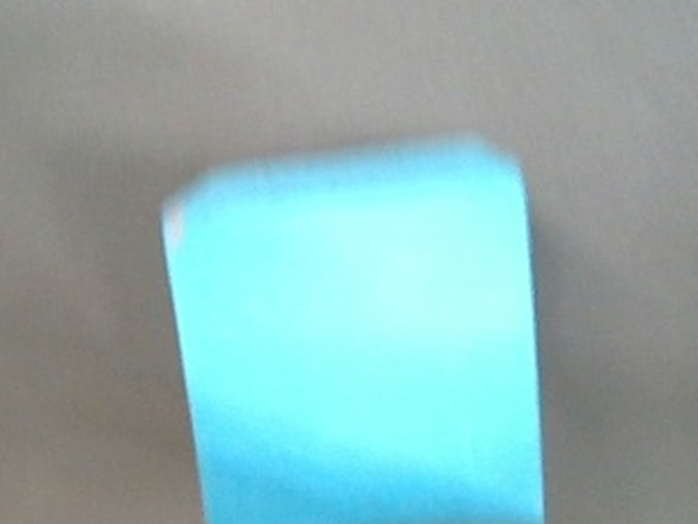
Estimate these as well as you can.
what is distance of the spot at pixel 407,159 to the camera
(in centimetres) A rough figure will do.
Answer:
The camera is 20 cm from the spot at pixel 407,159.
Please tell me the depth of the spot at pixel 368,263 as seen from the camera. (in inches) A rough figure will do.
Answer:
Around 6 in.
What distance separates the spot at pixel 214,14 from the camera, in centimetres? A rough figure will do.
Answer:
That's 19 cm.
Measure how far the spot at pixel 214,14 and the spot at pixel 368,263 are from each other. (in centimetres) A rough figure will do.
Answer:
I get 8 cm.
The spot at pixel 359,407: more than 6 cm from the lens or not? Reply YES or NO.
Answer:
YES
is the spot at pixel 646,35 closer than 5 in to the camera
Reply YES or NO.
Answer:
NO
